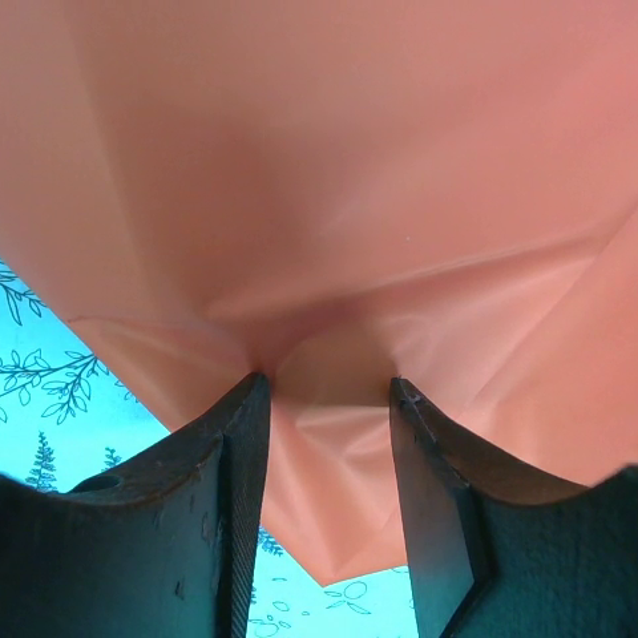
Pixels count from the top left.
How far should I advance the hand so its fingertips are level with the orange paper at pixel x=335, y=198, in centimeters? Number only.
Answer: 2.7
